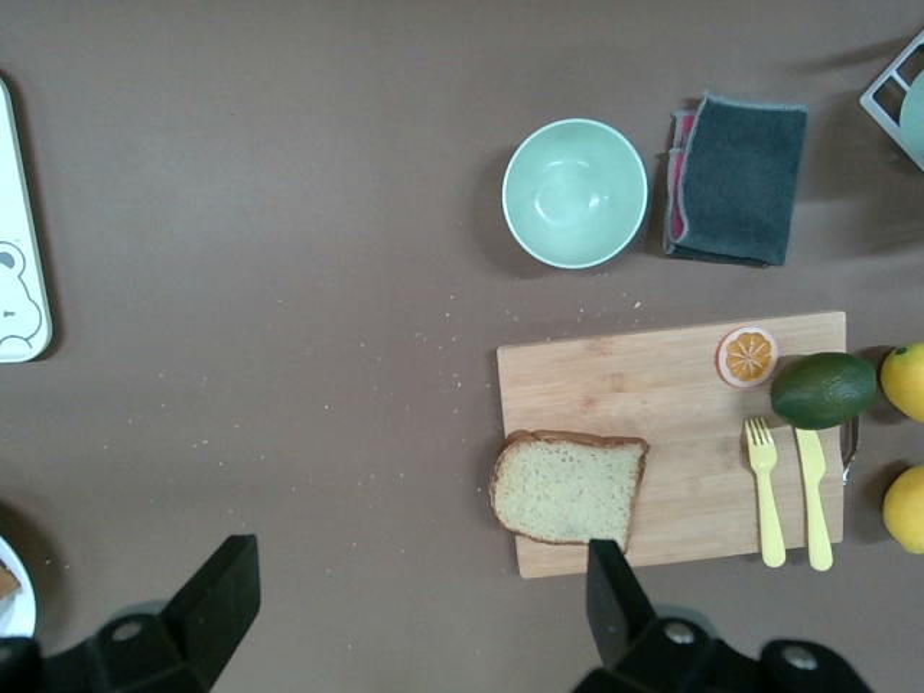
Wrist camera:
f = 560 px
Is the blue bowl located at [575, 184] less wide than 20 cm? yep
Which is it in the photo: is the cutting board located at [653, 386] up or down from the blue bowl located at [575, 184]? down
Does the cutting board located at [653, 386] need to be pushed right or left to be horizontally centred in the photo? left
